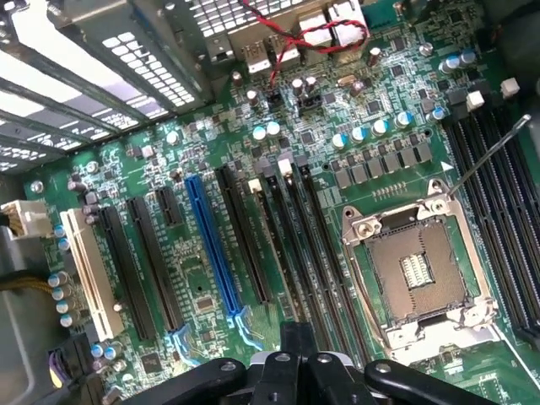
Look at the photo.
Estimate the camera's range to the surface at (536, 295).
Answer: Approximately 20 centimeters.
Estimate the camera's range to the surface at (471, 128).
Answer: Approximately 20 centimeters.
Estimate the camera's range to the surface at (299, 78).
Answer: Approximately 21 centimeters.
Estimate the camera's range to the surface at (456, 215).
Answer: Approximately 20 centimeters.
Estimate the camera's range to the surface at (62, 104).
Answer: Approximately 16 centimeters.
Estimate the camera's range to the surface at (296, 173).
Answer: Approximately 21 centimeters.
